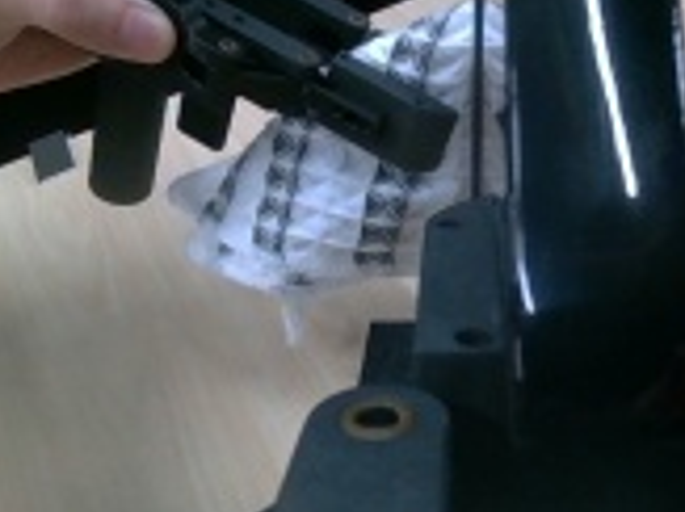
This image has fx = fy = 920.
The straight-line distance between the spot at pixel (x=98, y=283) and the cloth at (x=304, y=211) is 16.7 cm.
The segment joining the spot at pixel (x=409, y=165) and the spot at pixel (x=258, y=417) has a length of 11.8 cm.
Comparing the spot at pixel (x=598, y=178) and the cloth at (x=304, y=211), the smaller distance from the camera belongs to the spot at pixel (x=598, y=178).
